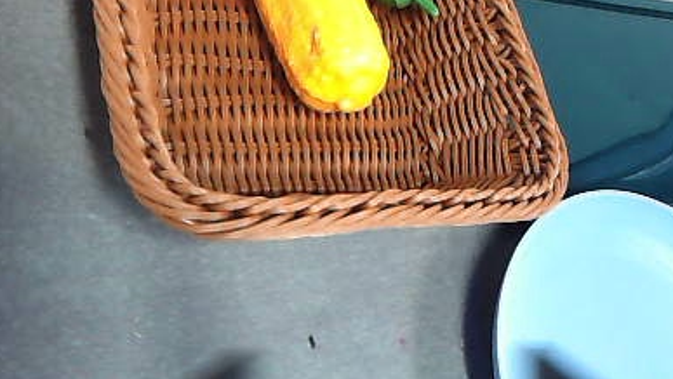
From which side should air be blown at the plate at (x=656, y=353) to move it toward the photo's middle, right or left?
Right.
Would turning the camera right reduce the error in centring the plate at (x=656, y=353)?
Yes.
